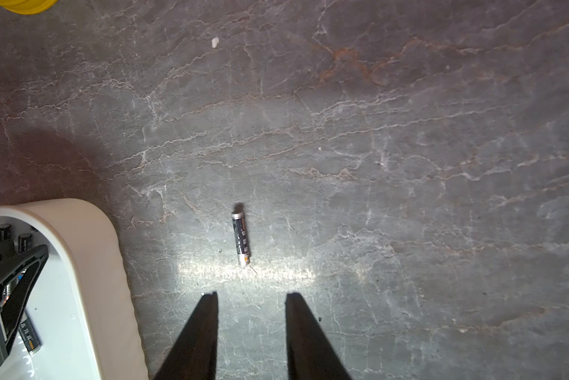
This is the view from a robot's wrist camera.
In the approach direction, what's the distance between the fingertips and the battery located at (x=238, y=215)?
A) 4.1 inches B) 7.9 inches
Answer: A)
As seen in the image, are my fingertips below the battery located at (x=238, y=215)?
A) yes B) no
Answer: A)
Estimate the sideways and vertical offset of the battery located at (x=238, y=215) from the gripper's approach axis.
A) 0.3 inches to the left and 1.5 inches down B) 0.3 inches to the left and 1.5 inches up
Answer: A)
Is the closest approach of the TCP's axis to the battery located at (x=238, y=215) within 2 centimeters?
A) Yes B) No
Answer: B)
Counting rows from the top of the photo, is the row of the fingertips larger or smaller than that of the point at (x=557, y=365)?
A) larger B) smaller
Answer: B)
